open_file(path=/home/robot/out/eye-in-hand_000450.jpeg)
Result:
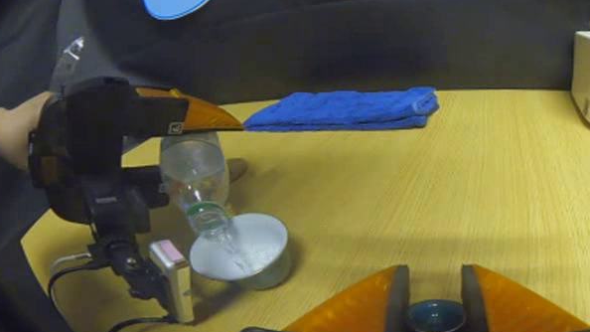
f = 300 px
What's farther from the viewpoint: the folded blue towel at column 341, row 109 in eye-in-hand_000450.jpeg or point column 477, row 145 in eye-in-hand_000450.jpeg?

the folded blue towel at column 341, row 109 in eye-in-hand_000450.jpeg

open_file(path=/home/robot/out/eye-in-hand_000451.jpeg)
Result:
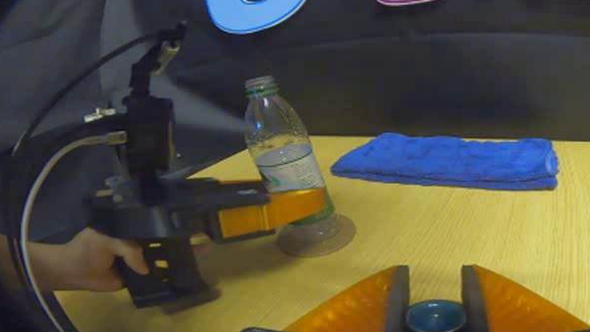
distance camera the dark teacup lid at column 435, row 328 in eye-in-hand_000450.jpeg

9.1 centimetres

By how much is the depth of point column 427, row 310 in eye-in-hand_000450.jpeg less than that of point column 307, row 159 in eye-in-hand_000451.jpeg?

20.8 centimetres

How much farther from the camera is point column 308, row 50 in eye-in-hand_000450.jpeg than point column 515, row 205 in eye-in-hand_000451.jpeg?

30.5 centimetres

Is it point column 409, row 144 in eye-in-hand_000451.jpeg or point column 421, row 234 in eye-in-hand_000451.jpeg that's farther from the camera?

point column 409, row 144 in eye-in-hand_000451.jpeg

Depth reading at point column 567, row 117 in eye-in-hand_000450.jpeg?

29.3 centimetres

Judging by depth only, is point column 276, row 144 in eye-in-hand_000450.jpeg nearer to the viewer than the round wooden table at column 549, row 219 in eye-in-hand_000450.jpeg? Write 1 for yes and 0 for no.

0

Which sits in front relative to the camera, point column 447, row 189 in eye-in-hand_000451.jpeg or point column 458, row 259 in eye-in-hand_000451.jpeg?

point column 458, row 259 in eye-in-hand_000451.jpeg

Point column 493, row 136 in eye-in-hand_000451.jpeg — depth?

46.3 centimetres

